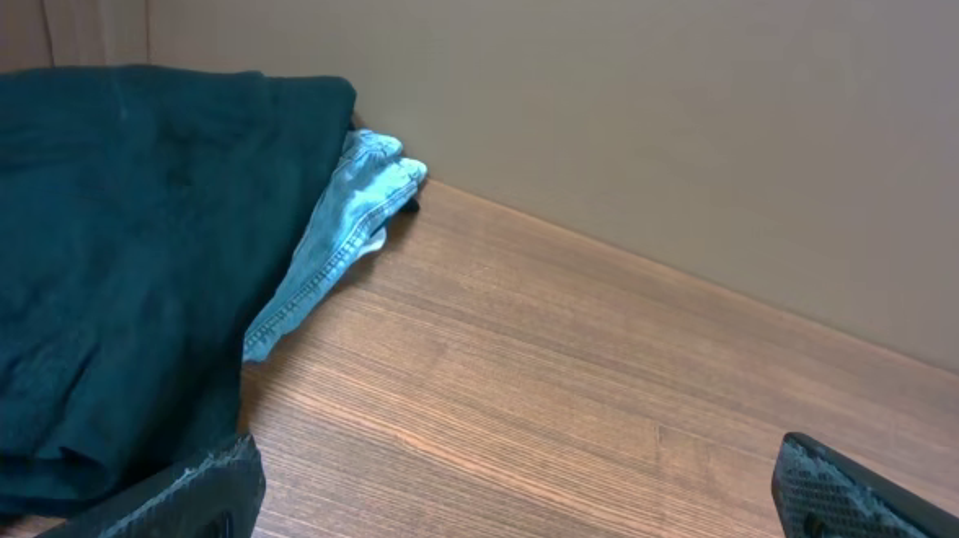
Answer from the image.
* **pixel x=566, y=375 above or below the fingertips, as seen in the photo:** above
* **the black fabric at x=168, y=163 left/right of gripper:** left
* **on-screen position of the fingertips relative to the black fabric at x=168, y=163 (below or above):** below
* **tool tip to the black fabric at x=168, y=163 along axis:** 24.9 centimetres
